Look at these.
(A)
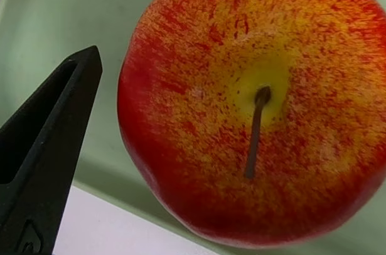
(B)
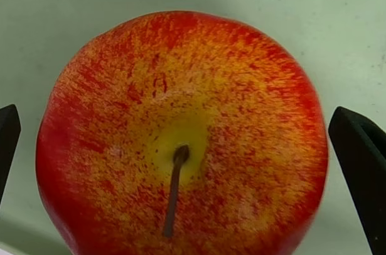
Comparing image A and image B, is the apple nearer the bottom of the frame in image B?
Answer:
yes
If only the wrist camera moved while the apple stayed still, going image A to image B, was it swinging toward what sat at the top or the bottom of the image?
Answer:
the top
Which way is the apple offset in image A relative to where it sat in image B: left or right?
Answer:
right
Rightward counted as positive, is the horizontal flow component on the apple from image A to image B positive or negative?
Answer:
negative
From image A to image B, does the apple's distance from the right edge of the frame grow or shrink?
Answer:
grow
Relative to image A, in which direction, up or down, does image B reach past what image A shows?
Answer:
up
